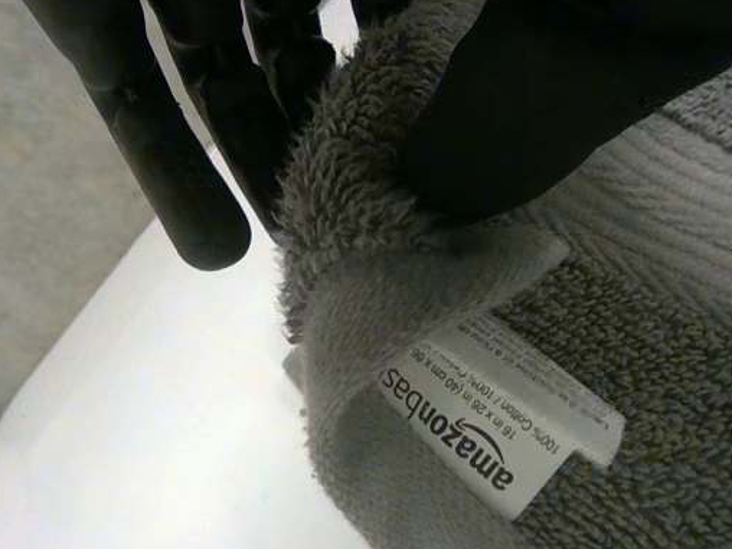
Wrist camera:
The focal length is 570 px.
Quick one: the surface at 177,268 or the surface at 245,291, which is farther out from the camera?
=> the surface at 177,268
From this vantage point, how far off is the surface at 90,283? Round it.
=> 60 cm
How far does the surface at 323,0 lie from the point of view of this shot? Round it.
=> 64 cm
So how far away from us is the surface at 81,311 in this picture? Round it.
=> 60 cm
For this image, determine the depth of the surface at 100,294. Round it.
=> 58 cm
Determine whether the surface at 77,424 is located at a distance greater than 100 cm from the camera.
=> no
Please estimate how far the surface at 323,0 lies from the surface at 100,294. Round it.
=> 41 cm
